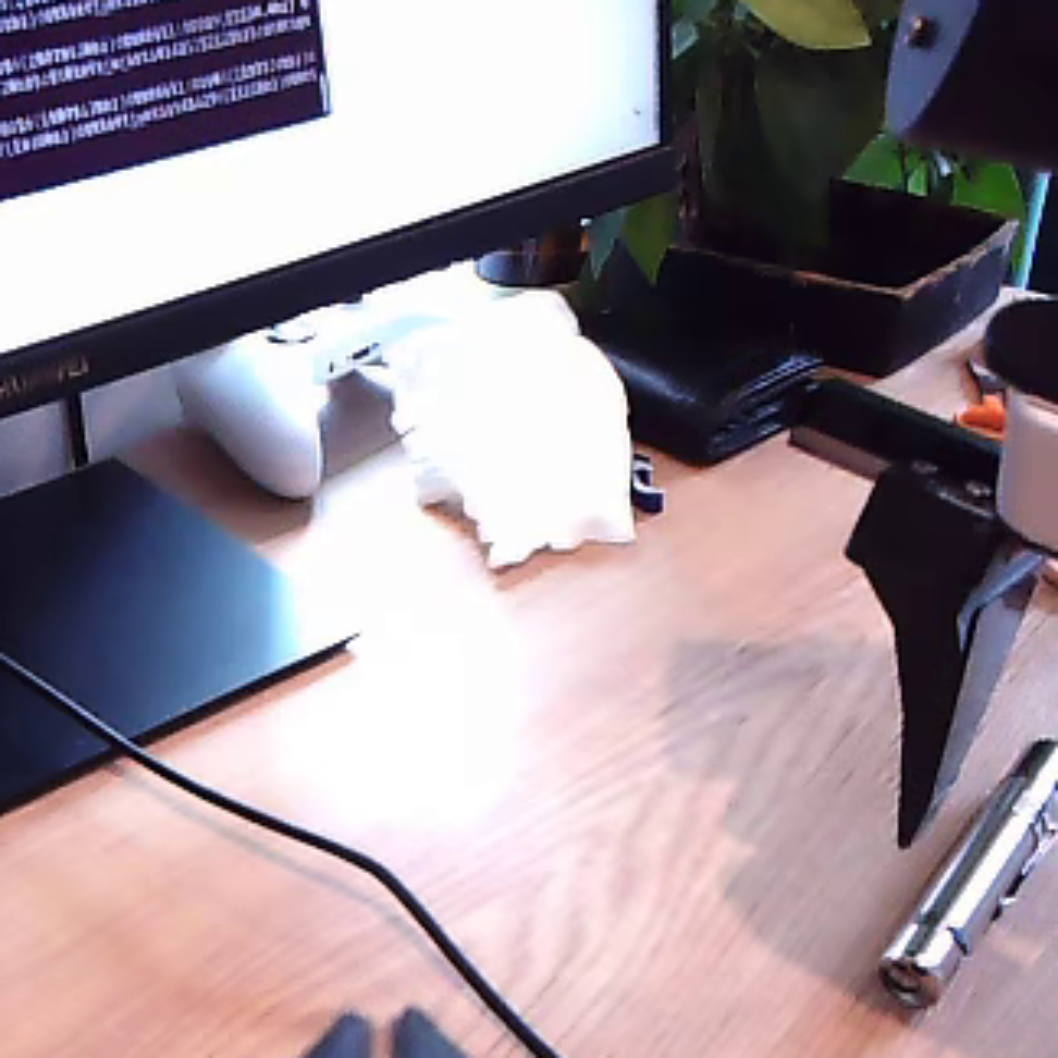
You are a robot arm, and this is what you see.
How wide is the white tissue, so I know how far to open the claw in centimeters?
Something like 9.1 centimetres.
please estimate depth for the potted plant
In centimeters, please.
That's 75.7 centimetres.
